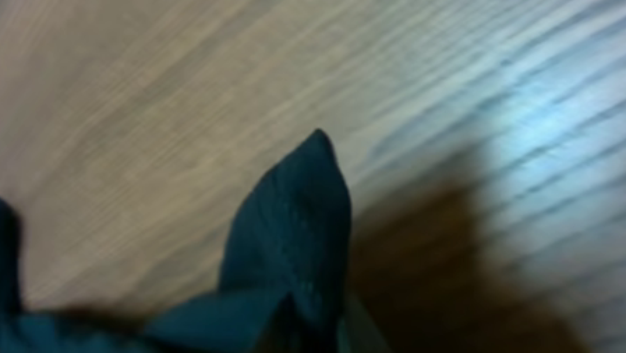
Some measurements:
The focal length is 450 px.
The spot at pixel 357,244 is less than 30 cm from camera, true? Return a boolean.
true
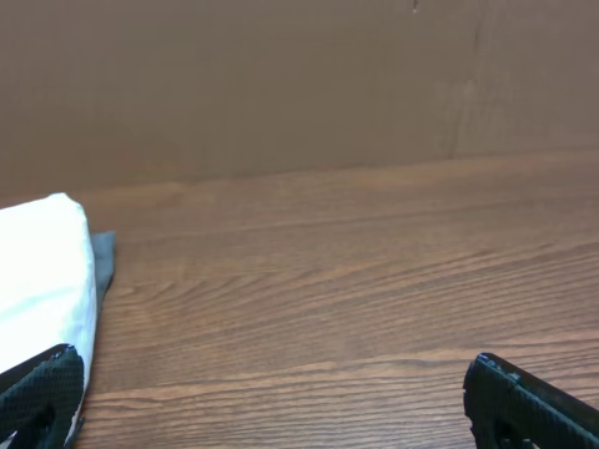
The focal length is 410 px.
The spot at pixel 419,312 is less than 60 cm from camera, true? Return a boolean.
true
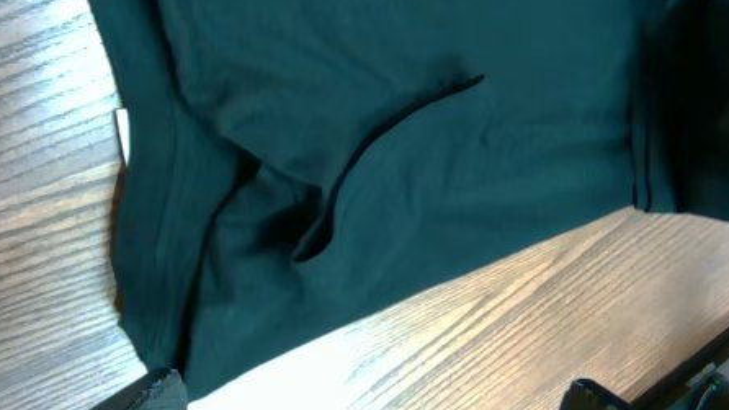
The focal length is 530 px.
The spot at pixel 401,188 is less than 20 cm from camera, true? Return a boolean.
false
